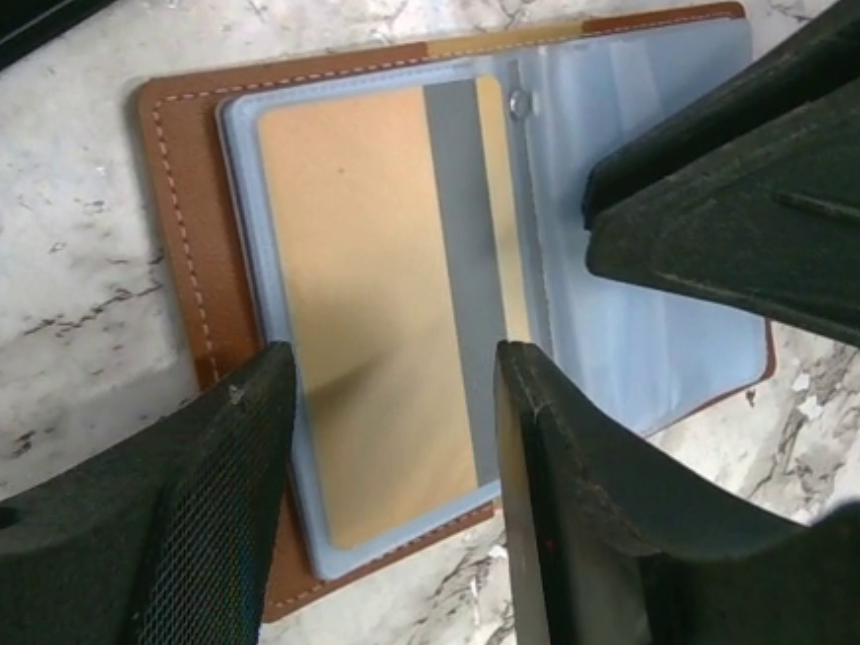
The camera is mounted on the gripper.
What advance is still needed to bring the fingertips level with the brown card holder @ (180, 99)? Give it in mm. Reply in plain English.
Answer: 34 mm or so.
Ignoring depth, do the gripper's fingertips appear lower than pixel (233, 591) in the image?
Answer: No.
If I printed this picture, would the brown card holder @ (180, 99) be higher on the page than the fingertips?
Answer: Yes.
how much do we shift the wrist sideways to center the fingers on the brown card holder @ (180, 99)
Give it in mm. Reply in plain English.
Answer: 36 mm to the left, approximately.
